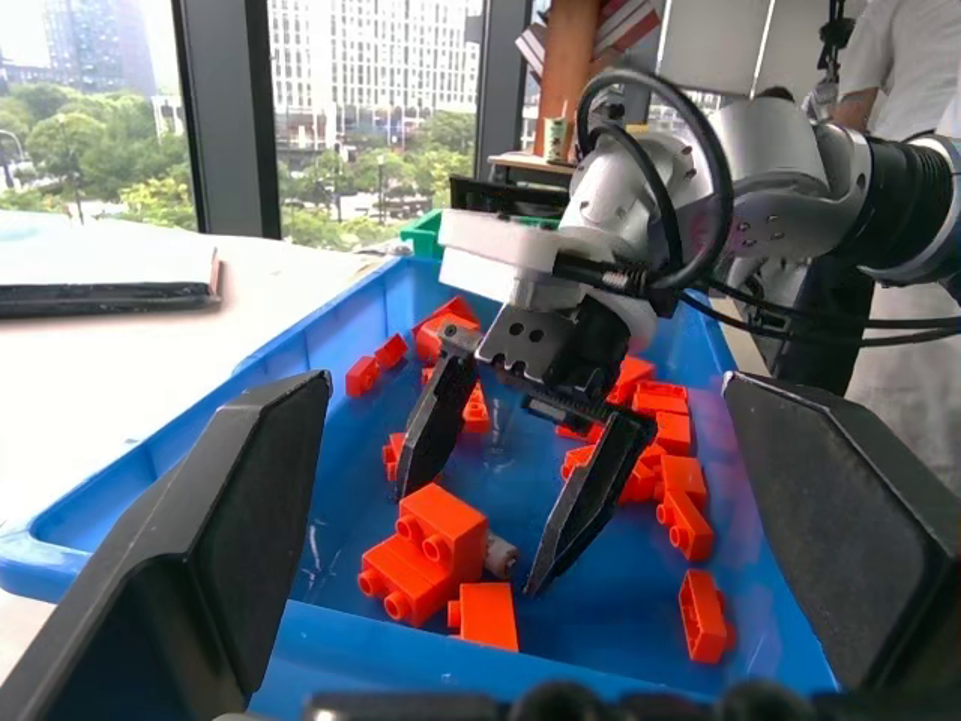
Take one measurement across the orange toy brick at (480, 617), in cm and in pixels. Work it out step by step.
Actual size ≈ 2.3 cm
Edge pixels: (448, 617), (514, 617)
Apparent size = 514 - 448 = 66 px
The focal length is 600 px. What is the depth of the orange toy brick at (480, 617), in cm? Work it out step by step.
Depth = focal length · actual size / apparent size = 600 · 2.3 / 66 = 20.9 cm
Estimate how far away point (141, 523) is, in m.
0.061
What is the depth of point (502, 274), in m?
0.227
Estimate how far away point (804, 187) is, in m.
0.253
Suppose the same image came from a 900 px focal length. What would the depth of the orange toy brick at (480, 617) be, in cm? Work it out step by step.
Depth = focal length · actual size / apparent size = 900 · 2.3 / 66 = 31.4 cm
